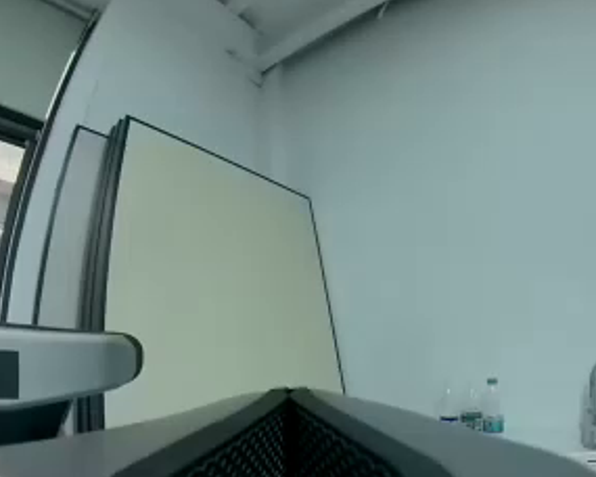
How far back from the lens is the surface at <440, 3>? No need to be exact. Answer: 131 cm
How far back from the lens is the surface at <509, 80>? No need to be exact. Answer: 105 cm
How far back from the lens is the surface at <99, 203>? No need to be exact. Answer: 93 cm
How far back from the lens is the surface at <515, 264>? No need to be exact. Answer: 93 cm
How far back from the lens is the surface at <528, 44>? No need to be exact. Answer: 101 cm
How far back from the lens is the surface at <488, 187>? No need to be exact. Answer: 104 cm
